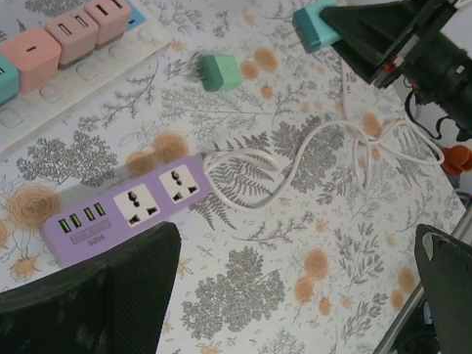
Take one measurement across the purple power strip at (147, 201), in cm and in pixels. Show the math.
Physical size ≈ 16.0 cm
Endpoints: (49, 247), (205, 175)
Apparent size = √((205 - 49)² + (247 - 175)²) = 172 px
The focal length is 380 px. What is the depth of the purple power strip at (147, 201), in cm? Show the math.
Depth = focal length × physical size / apparent size = 380 × 16.0 / 172 = 35.3 cm
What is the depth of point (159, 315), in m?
0.129
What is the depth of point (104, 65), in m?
0.390
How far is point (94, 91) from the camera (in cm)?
38.3
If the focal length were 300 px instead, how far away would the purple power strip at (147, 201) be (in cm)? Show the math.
Depth = focal length × physical size / apparent size = 300 × 16.0 / 172 = 27.9 cm
